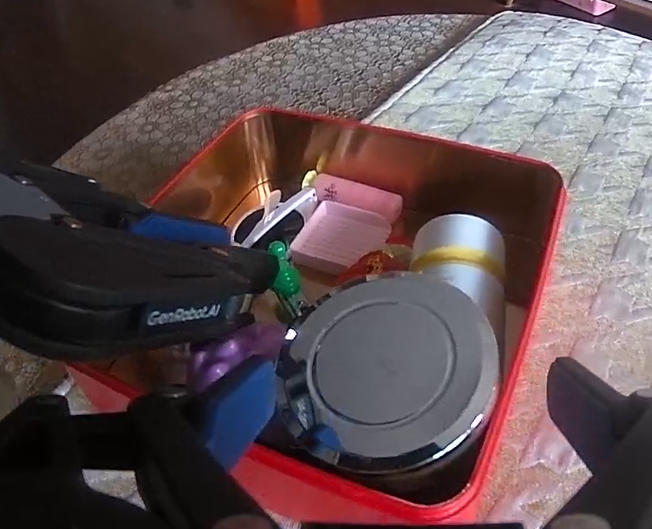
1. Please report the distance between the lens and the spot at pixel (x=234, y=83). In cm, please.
48.3
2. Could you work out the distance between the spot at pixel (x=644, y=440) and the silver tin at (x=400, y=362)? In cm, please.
11.1
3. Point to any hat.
Not in frame.
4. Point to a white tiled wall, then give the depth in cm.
White tiled wall not visible.
